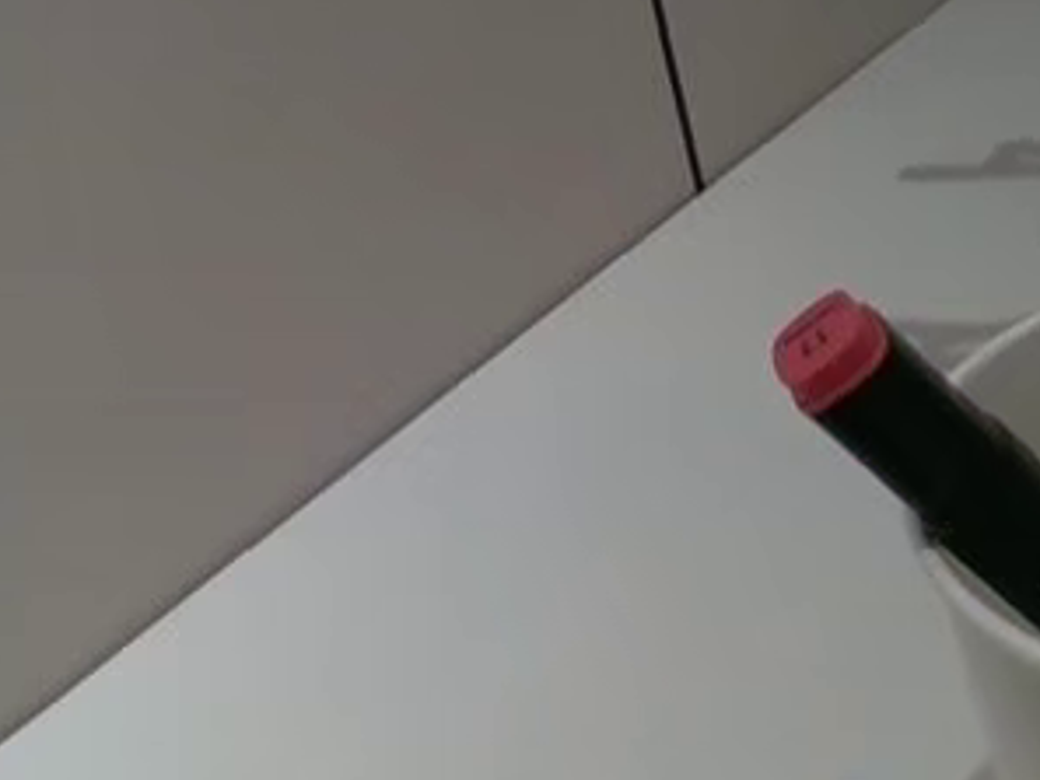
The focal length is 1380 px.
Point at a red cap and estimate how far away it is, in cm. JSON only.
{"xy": [835, 344], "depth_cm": 16.3}
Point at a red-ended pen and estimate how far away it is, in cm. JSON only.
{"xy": [999, 512], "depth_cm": 17.7}
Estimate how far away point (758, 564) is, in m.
0.362
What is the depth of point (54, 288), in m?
0.358
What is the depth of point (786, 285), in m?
0.460
